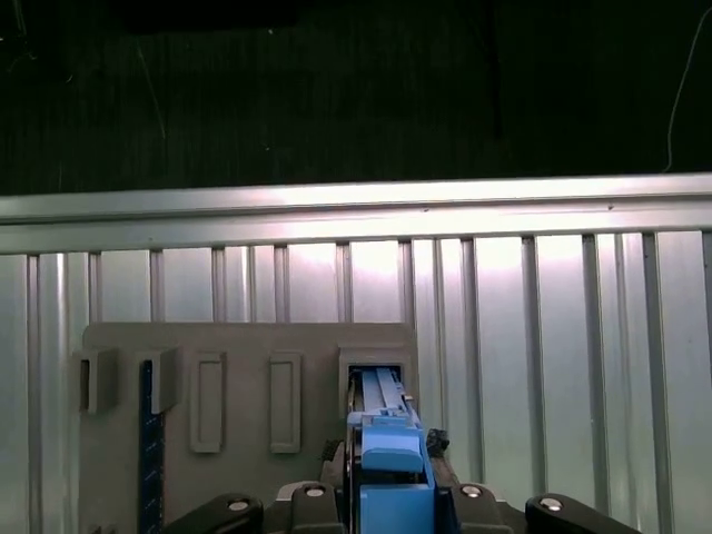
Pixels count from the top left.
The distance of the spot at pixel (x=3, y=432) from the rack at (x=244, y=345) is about 0.162m.
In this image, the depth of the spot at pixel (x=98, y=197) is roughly 0.278m.
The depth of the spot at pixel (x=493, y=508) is 0.103m.
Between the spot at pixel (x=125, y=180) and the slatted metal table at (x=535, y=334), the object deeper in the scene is the spot at pixel (x=125, y=180).
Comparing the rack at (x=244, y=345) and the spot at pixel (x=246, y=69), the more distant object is the spot at pixel (x=246, y=69).
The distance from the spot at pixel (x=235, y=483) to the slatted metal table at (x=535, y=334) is 0.208m.
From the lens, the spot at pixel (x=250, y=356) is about 0.267m away.
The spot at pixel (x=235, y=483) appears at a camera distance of 0.264m.
